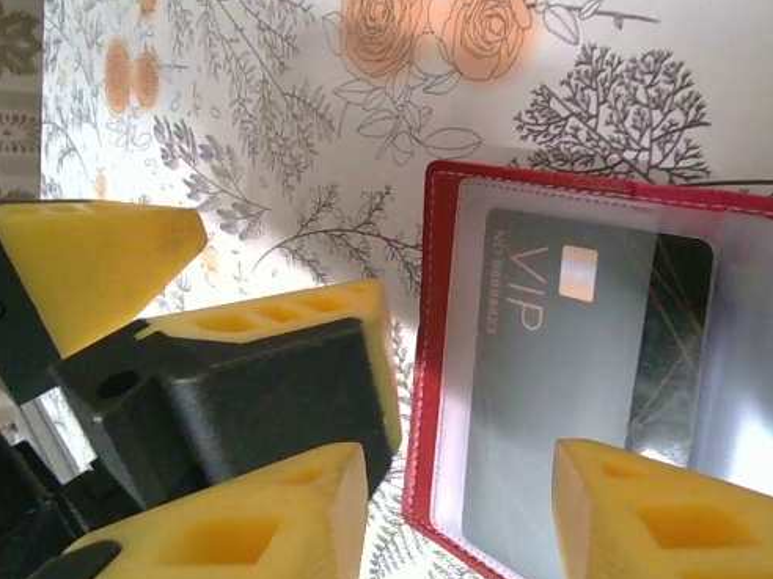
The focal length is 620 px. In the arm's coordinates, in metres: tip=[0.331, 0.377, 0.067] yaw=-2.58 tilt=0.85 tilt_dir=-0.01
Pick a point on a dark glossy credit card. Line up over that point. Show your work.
Dark glossy credit card: at (574, 393)
Spot straight below the gripper: (613, 401)
Gap right in the picture ≈ -0.009 m
Gap up in the picture ≈ 0.000 m
Picture right, in the arm's axes = (cos(yaw), sin(yaw)) = (cos(-2.58), sin(-2.58)) = (-0.846, -0.533)
Picture up, in the arm's axes = (-sin(yaw), cos(yaw)) = (0.533, -0.846)
Move = gap right × picture right + gap up × picture up = -0.009 × (-0.846, -0.533) + 0.000 × (0.533, -0.846) = (0.008, 0.005) m
New position = tip + move = (0.331, 0.377) + (0.008, 0.005) = (0.339, 0.382) m
Distance to move = √(0.008² + 0.005²) = 0.009 m
Lined up to begin with (within 0.02 m)? 0.009 < 0.02, so yes
